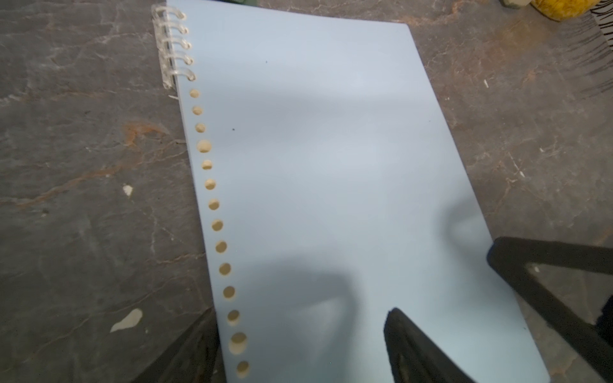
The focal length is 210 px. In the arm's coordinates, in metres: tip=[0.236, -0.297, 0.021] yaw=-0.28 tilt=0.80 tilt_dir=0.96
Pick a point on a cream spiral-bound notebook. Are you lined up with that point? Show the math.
Cream spiral-bound notebook: pixel (345, 229)
Where the gripper would land, going straight down: (297, 309)
Error right in the picture ~ 0.028 m
Error up in the picture ~ 0.037 m
Picture right, in the arm's axes = (cos(yaw), sin(yaw)) = (cos(-0.28), sin(-0.28)) = (0.961, -0.276)
Picture up, in the arm's axes = (-sin(yaw), cos(yaw)) = (0.276, 0.961)
Move = error right * picture right + error up * picture up = 0.028 * (0.961, -0.276) + 0.037 * (0.276, 0.961) = (0.037, 0.028) m
Target = tip + move = (0.236, -0.297) + (0.037, 0.028) = (0.273, -0.269) m
Length of the move = sqrt(0.037**2 + 0.028**2) = 0.046 m
Lined up (within 0.02 m)? 0.046 >= 0.02, so no
